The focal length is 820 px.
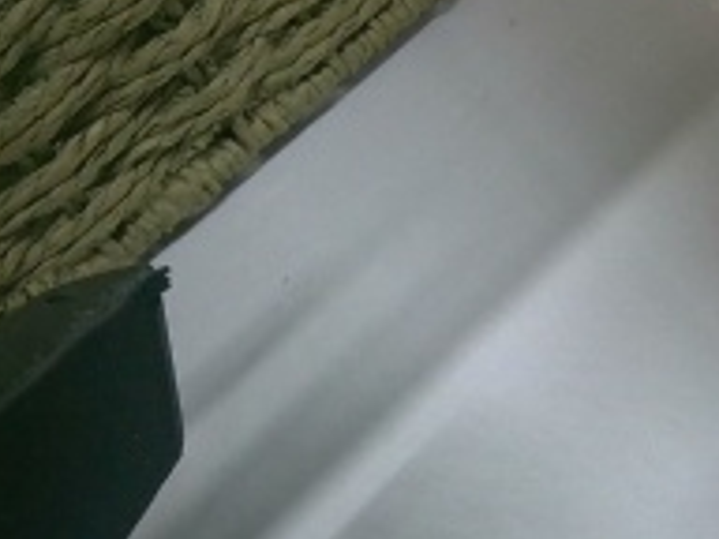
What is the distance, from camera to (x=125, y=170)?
0.139 m

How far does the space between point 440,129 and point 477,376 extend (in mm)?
51

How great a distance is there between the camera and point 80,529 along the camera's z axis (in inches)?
3.08

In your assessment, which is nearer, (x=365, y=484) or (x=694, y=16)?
(x=365, y=484)

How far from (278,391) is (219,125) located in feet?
0.153

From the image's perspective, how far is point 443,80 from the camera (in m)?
0.160

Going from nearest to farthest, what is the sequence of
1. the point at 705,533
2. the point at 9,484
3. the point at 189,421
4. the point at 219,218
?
the point at 9,484
the point at 705,533
the point at 189,421
the point at 219,218

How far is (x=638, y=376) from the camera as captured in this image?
4.71 inches

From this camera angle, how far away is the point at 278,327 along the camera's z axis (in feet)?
0.456

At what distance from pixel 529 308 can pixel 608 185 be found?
28mm

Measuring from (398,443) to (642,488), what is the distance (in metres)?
0.037

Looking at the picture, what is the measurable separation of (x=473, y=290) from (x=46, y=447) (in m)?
0.076

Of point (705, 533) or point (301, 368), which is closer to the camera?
point (705, 533)

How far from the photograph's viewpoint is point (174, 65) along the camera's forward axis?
13.3 centimetres

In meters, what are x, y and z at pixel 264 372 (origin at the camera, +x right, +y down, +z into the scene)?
(-0.015, 0.017, 0.135)

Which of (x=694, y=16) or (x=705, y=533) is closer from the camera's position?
(x=705, y=533)

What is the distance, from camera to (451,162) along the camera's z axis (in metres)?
0.149

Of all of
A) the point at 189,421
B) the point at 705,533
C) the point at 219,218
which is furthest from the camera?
the point at 219,218

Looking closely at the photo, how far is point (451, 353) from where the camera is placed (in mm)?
129

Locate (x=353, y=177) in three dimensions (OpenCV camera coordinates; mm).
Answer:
(0, -16, 152)

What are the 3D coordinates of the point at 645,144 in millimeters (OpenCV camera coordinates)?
(51, -23, 142)

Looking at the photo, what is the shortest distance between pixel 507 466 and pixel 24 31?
0.289ft

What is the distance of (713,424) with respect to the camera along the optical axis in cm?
11.3
